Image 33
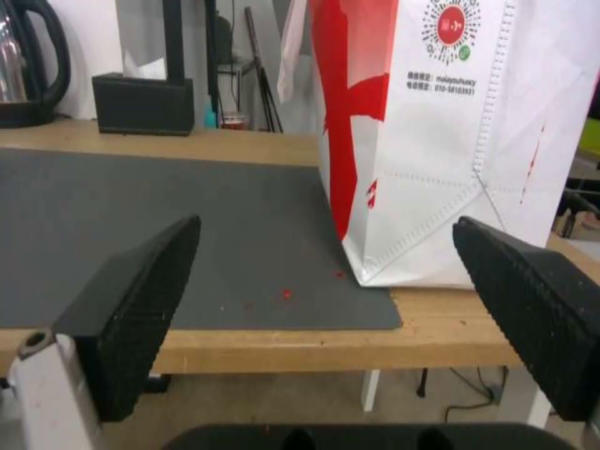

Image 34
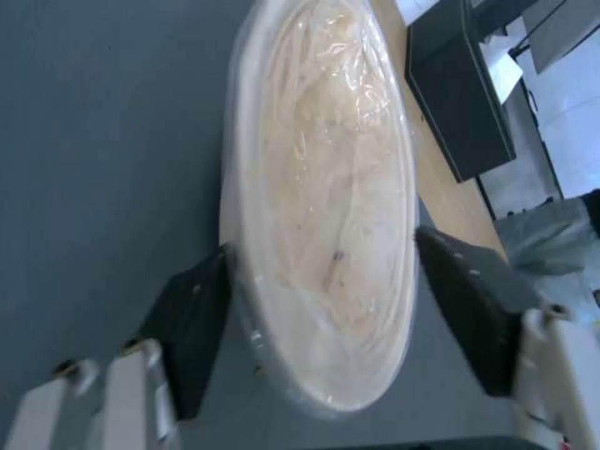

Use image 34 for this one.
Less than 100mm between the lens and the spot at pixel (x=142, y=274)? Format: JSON {"value": false}
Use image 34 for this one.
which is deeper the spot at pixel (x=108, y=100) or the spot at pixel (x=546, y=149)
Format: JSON {"value": "spot at pixel (x=546, y=149)"}
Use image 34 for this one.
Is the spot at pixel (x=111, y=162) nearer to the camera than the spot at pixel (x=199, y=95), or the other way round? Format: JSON {"value": "spot at pixel (x=111, y=162)"}
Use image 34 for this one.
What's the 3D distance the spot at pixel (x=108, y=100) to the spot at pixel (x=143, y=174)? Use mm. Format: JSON {"value_mm": 28}
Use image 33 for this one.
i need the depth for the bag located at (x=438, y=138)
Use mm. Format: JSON {"value_mm": 271}
